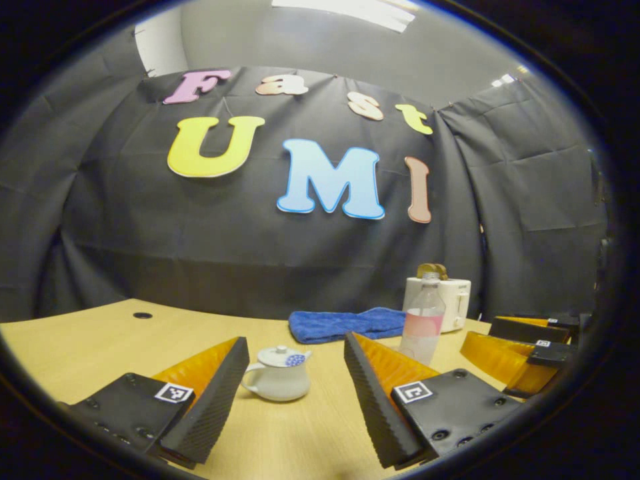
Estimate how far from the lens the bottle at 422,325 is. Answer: approx. 27.0 centimetres
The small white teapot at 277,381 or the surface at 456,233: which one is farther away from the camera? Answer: the surface at 456,233
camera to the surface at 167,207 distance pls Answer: approx. 55.8 centimetres
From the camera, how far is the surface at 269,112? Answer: approx. 70.8 centimetres
